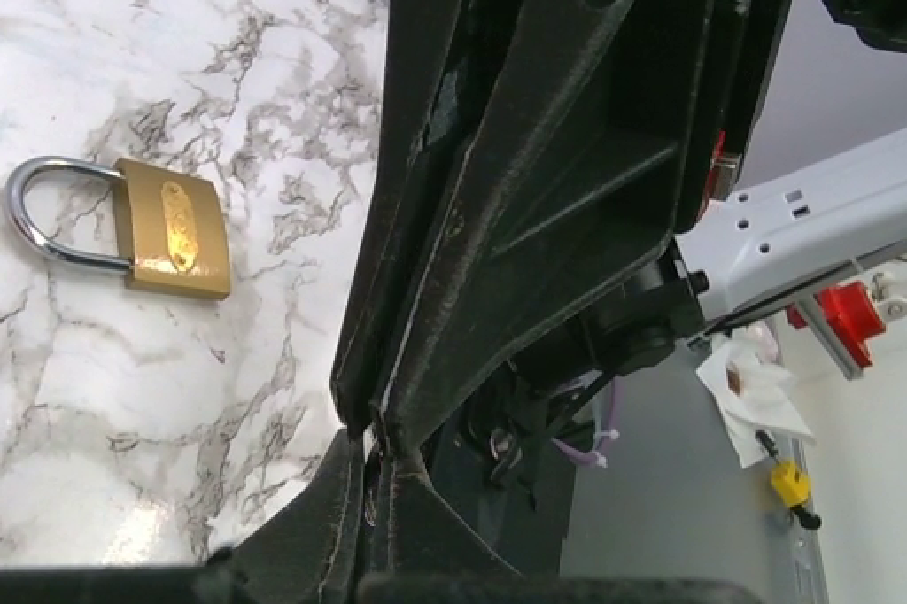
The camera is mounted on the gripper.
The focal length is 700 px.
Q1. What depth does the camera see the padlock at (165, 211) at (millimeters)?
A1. Along the camera's viewing axis, the padlock at (165, 211) is 332 mm out.

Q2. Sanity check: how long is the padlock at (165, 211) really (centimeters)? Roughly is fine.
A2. The longest visible dimension of the padlock at (165, 211) is 10 cm.

